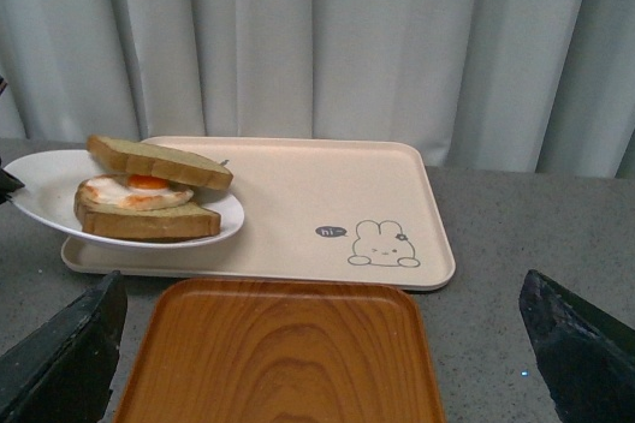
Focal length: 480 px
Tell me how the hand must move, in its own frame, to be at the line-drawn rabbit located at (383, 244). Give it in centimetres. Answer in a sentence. The hand-frame displacement from the fingertips to the line-drawn rabbit located at (383, 244) is 10.0 centimetres right, 23.5 centimetres down and 30.9 centimetres forward.
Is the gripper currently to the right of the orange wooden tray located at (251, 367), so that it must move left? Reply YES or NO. YES
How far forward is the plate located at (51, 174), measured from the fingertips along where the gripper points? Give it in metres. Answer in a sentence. To be level with the plate located at (51, 174), the gripper must still advance 0.326 metres.
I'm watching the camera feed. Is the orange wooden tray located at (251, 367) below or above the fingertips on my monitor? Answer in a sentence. In the picture, the orange wooden tray located at (251, 367) is below the fingertips.
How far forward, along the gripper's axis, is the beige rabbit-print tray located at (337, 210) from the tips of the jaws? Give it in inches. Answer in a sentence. The approach-axis offset between the TCP and the beige rabbit-print tray located at (337, 210) is 14.4 inches.
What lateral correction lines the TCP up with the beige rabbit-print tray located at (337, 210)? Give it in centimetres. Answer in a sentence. Lining my fingers up with the beige rabbit-print tray located at (337, 210) takes a sideways move of 6.0 centimetres right.
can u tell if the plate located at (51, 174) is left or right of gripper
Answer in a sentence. The lateral correction needed for the plate located at (51, 174) is to the left.
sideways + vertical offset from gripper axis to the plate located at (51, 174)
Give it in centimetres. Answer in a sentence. Aligning the claw with the plate located at (51, 174) in the gripper frame takes 22.8 centimetres left and 16.3 centimetres down.
